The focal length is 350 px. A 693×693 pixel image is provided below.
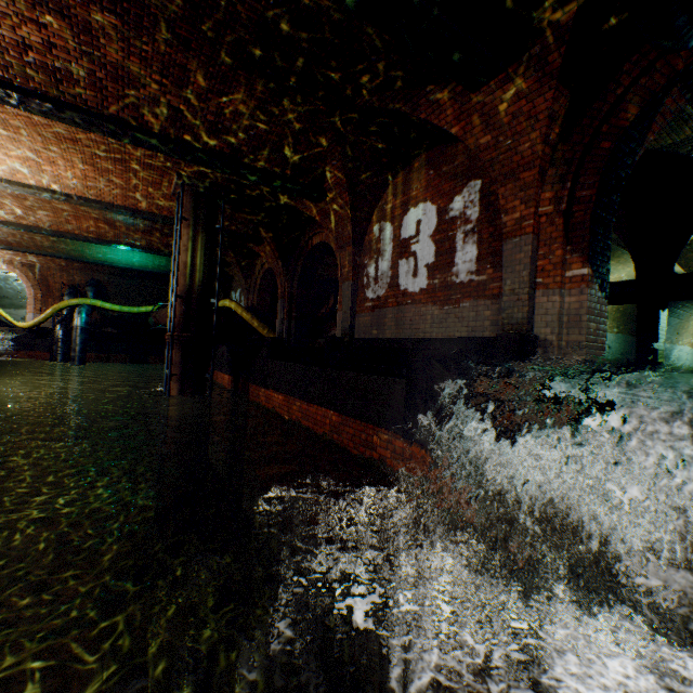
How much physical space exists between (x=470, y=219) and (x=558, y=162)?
1.65m

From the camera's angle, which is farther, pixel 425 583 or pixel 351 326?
pixel 351 326

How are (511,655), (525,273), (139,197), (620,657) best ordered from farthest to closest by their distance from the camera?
(139,197), (525,273), (511,655), (620,657)

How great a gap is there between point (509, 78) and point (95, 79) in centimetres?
658

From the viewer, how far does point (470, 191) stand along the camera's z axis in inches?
256

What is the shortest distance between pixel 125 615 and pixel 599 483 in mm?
8745

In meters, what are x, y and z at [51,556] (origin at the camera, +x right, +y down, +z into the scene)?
(-7.55, 5.36, 8.87)

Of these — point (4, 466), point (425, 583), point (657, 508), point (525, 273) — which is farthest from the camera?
point (4, 466)

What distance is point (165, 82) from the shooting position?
19.4 feet

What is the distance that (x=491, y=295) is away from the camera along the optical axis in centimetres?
599

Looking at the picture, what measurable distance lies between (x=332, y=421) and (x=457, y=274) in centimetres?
363

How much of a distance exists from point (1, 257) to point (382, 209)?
2358 centimetres

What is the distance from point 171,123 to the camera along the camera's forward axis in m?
6.73

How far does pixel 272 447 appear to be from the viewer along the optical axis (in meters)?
8.16

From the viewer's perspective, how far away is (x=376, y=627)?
15.0 feet

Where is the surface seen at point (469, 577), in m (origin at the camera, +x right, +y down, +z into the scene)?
(1.22, 2.29, 3.43)

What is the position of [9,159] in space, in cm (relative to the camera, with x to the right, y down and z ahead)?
(-853, -473, 877)

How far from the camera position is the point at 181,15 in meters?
4.75

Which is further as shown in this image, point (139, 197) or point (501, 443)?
point (139, 197)

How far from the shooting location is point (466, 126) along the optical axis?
5613 mm

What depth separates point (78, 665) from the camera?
19.4 ft

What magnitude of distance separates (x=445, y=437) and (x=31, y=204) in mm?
15764

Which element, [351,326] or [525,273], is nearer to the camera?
[525,273]
